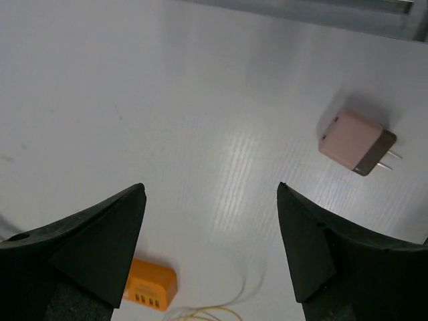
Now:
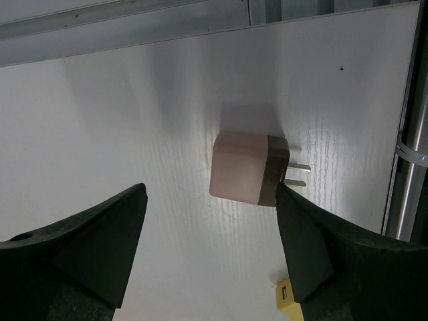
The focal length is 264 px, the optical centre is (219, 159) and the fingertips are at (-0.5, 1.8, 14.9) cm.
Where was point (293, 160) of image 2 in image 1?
[392, 149]
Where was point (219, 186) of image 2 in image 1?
[329, 146]
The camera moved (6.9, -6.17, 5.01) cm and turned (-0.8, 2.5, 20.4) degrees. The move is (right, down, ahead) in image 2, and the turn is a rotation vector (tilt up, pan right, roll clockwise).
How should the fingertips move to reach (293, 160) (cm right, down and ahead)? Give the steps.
In image 1: (392, 149)
Lens distortion: small
Without the rotation = (392, 149) rotated by (0.8, -2.5, -20.4) degrees = (362, 89)
Parallax in y = 89 - 160 = -71 px
Pixels from centre = 89 - 159 = -70 px
Depth = (focal length * move down - pixels from centre * move ahead) / parallax = (264 * (-6.17) - (-70) * 5.01) / (-71) = (-1628.88 - (-350.7)) / (-71) = -1278.18 / (-71) = 18.0 cm
Right of the camera = (x - centre x) * depth / focal length = (293 - 219) * 18.0 / 264 = 5.0 cm
Down from the camera = (y - centre y) * depth / focal length = (160 - 159) * 18.0 / 264 = 0.1 cm
From the fingertips = (right, down, depth) - fingertips = (5.0, 0.1, 18.0) - (-0.5, 1.8, 14.9) = (5.5, -1.7, 3.1) cm
Between the fingers? no
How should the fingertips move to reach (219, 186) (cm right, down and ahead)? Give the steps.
In image 1: (329, 146)
Lens distortion: small
Without the rotation = (329, 146) rotated by (0.8, -2.5, -20.4) degrees = (304, 108)
Parallax in x = 304 - 219 = 85 px
Pixels from centre = 304 - 219 = 85 px
Depth = (focal length * move right - pixels from centre * move ahead) / parallax = (264 * 6.9 - 85 * 5.01) / 85 = (1821.6 - 425.85) / 85 = 1395.75 / 85 = 16.4 cm
Right of the camera = (x - centre x) * depth / focal length = (219 - 219) * 16.4 / 264 = 0.0 cm
Down from the camera = (y - centre y) * depth / focal length = (186 - 159) * 16.4 / 264 = 1.7 cm
From the fingertips = (right, down, depth) - fingertips = (0.0, 1.7, 16.4) - (-0.5, 1.8, 14.9) = (0.5, -0.1, 1.5) cm
Between the fingers? maybe
